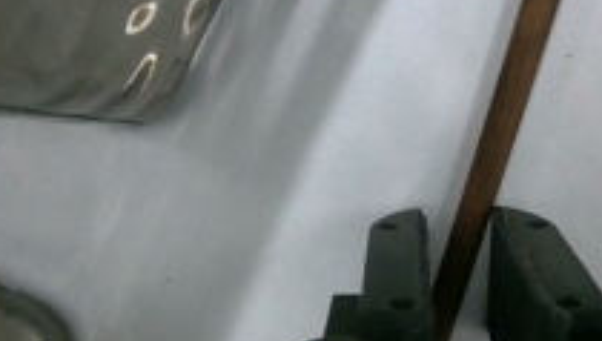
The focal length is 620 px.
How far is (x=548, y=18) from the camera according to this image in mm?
102

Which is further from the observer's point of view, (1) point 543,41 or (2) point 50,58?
(1) point 543,41

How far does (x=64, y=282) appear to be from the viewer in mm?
116

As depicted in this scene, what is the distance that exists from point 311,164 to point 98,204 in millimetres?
37

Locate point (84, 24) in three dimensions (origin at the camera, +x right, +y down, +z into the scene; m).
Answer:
(-0.023, -0.016, 0.074)

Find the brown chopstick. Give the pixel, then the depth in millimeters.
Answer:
(511, 113), 104 millimeters

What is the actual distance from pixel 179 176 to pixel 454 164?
0.047m

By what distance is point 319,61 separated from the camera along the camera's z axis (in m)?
0.108

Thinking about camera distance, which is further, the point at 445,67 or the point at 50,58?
the point at 445,67

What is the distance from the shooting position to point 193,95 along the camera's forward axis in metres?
0.112

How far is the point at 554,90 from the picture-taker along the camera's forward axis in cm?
10.2

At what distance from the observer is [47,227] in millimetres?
116

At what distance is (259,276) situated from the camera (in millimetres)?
111

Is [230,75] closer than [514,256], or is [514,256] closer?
[514,256]

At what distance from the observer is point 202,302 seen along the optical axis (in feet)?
0.370

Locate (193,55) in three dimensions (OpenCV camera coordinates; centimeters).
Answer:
(-1.7, -1.9, 10.9)

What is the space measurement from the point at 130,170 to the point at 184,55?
0.023m

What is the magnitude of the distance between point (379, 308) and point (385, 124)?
45 millimetres
